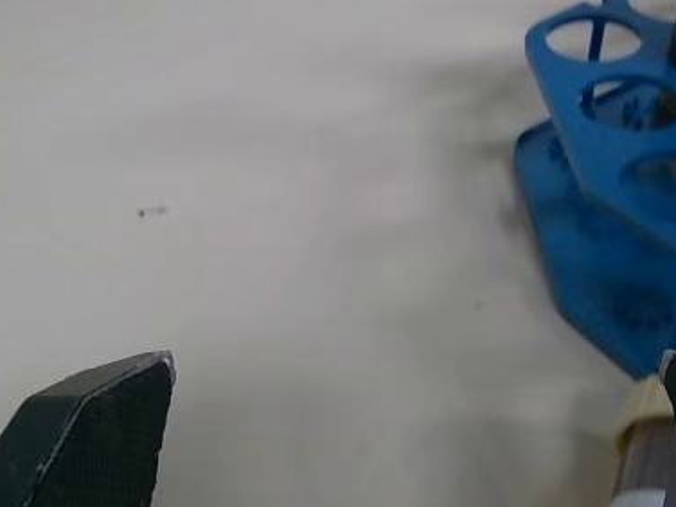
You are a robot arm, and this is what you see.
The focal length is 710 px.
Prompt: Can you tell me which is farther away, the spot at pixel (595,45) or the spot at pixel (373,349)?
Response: The spot at pixel (595,45)

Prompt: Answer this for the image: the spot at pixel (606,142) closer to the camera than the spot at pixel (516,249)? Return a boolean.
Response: True

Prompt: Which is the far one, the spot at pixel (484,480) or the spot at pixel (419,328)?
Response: The spot at pixel (419,328)

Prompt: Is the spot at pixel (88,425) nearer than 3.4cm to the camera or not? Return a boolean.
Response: False

